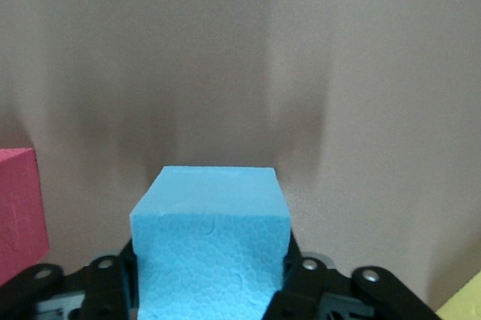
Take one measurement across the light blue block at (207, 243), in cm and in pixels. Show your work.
Actual size ~ 5.7 cm
Endpoints: (133, 243), (288, 243)
Apparent size = 288 - 133 = 155 px
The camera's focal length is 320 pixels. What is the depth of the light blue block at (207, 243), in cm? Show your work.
Depth = focal length * actual size / apparent size = 320 * 5.7 / 155 = 11.8 cm
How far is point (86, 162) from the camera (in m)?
0.174
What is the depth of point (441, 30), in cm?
16.2
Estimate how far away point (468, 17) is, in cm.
16.1
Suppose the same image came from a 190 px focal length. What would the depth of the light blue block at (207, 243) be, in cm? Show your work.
Depth = focal length * actual size / apparent size = 190 * 5.7 / 155 = 7.0 cm
